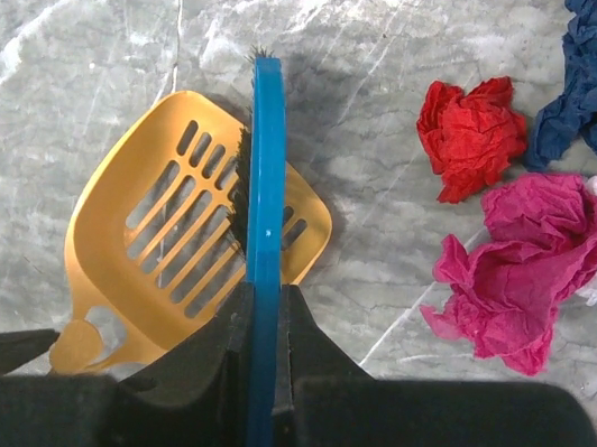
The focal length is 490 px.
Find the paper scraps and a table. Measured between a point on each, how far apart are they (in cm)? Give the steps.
Paper scraps: at (534, 261), depth ≈ 15.7 cm
Table: at (28, 77), depth ≈ 27.4 cm
Offset across the image ≈ 24.7 cm
Depth offset = 27.4 - 15.7 = 11.7 cm
Straight-line distance = √(offset across the image² + depth offset²) = √(24.7² + 11.7²) = 27.3 cm
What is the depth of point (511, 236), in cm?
17.2
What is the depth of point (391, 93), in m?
0.19
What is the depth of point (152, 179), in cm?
23.9
